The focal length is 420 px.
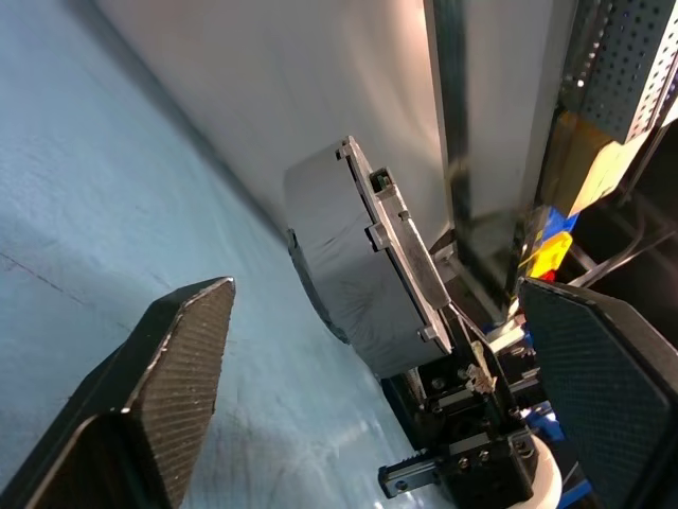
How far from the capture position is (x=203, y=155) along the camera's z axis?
550mm

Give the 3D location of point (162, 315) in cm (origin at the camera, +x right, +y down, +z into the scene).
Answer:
(-3.2, 1.1, 7.5)

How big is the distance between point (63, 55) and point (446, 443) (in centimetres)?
35.0

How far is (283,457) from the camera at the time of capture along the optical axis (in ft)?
0.832

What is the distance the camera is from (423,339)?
0.371 feet

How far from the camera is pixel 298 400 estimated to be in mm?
341

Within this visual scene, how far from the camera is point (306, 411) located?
0.343 meters

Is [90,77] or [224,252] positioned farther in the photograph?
[224,252]

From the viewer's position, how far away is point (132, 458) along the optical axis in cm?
6.2

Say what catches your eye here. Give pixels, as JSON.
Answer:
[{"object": "housing", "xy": [334, 266]}]

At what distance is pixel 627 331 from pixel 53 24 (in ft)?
1.328

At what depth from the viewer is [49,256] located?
0.534ft

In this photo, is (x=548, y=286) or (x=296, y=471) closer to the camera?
(x=548, y=286)

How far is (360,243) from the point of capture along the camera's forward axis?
0.340 ft

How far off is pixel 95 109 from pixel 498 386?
0.313 meters

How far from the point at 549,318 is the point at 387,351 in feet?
0.139

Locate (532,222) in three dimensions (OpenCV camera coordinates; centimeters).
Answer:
(37.4, -6.6, 81.1)

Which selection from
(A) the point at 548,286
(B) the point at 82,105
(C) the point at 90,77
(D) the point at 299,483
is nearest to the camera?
(A) the point at 548,286
